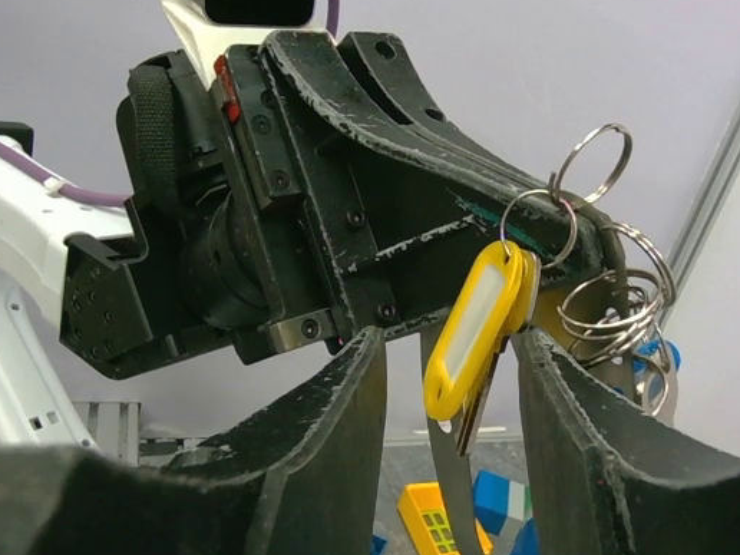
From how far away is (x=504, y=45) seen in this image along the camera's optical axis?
2.206 feet

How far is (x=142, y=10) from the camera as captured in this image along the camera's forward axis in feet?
1.858

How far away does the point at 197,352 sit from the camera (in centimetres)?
30.9

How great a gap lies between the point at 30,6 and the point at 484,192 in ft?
1.751

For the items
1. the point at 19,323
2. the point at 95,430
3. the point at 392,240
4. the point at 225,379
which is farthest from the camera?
the point at 225,379

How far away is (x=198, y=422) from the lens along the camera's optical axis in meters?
0.786

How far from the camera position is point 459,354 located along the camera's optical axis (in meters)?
0.147

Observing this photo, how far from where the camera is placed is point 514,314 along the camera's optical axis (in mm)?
142

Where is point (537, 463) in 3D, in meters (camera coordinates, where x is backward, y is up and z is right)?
(-0.105, -0.032, 0.029)

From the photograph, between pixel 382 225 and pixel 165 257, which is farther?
pixel 165 257

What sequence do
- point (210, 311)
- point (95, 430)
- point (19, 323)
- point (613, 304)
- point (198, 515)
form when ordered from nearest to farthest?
point (198, 515), point (613, 304), point (210, 311), point (19, 323), point (95, 430)

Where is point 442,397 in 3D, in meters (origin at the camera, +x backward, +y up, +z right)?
(-0.150, -0.029, 0.018)

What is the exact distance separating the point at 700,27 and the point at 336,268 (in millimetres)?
763

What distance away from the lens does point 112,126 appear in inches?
23.71

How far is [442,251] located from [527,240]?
0.030m

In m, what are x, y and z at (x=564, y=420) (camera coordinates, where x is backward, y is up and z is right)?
(-0.085, -0.020, 0.028)

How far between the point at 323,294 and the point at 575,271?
0.279ft

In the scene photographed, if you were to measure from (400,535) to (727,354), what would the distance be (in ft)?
1.724

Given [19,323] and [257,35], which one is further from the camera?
[19,323]

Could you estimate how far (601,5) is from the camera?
683mm

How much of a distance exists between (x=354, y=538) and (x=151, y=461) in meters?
0.655

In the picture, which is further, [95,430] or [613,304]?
[95,430]

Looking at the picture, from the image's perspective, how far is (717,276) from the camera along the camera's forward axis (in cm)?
84.2
